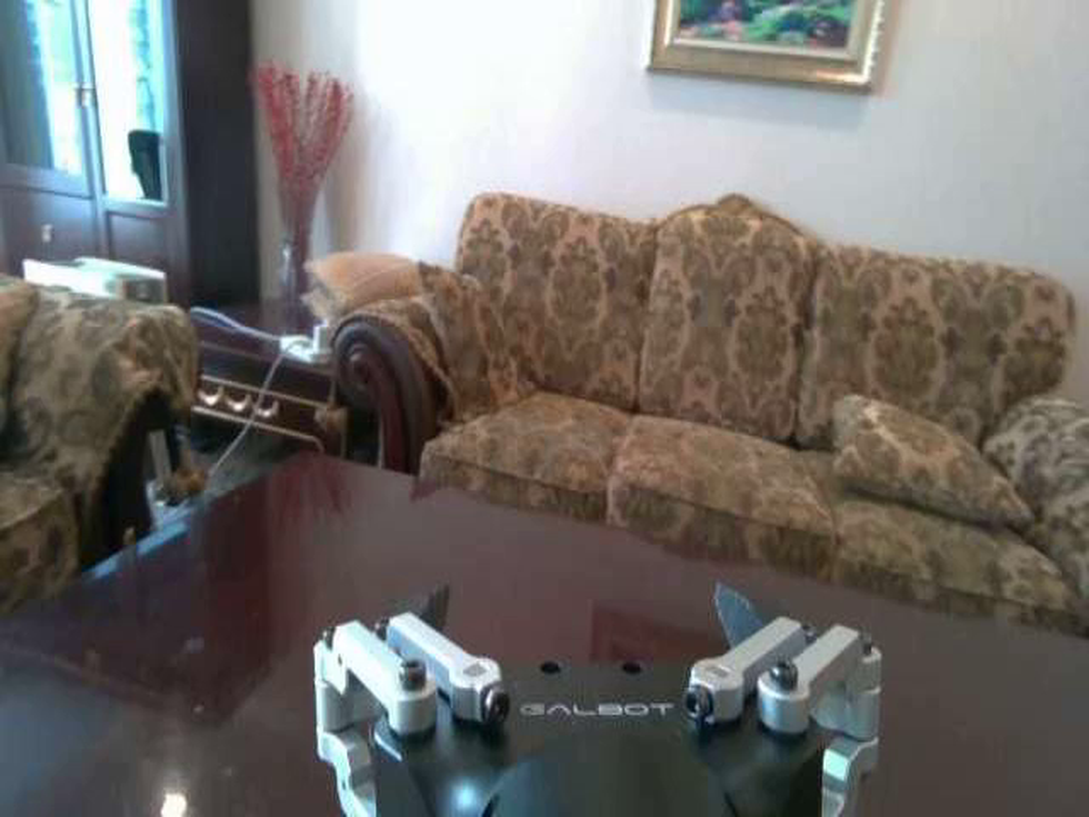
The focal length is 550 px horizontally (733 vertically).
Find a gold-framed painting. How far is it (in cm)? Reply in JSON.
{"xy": [788, 41], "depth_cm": 201.3}
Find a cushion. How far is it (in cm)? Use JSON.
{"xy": [897, 455], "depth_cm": 146.9}
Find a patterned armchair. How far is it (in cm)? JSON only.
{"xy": [689, 348], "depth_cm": 194.6}
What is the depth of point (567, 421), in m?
1.765
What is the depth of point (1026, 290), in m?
1.710
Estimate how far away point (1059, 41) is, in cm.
182.9
